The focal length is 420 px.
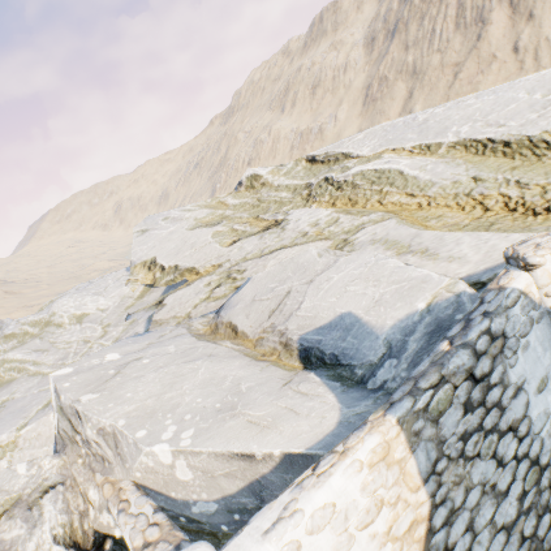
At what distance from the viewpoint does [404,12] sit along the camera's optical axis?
58776 mm

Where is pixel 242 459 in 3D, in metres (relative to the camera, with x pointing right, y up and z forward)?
(-0.42, -2.27, 5.34)

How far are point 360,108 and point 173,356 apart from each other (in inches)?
2377

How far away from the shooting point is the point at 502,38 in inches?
1583

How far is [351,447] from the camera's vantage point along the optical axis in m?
4.28

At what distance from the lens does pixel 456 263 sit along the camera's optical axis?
8.07 m

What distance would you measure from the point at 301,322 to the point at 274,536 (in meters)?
3.77

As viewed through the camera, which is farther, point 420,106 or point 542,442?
point 420,106

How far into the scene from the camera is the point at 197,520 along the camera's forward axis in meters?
6.03

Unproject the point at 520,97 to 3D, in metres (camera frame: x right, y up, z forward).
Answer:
(6.48, 4.79, 11.25)

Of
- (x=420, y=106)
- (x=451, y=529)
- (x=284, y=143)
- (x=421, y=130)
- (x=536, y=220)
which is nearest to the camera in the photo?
(x=451, y=529)

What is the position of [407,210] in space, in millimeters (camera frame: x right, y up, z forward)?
(3375, 1729, 10954)

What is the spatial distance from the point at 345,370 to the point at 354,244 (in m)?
4.25

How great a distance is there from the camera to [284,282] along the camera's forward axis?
7982mm

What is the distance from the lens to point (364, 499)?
4.13 meters

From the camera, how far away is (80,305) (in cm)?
1396

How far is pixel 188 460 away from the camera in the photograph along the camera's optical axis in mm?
5499

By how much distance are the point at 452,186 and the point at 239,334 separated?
6.63 m

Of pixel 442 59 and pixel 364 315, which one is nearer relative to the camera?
pixel 364 315

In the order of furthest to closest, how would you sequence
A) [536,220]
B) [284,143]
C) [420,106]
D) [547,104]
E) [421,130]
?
[284,143]
[420,106]
[421,130]
[547,104]
[536,220]

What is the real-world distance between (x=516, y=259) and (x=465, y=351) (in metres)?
1.79

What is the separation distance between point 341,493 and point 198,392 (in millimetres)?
2945

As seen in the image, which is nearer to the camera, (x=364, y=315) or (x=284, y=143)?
(x=364, y=315)
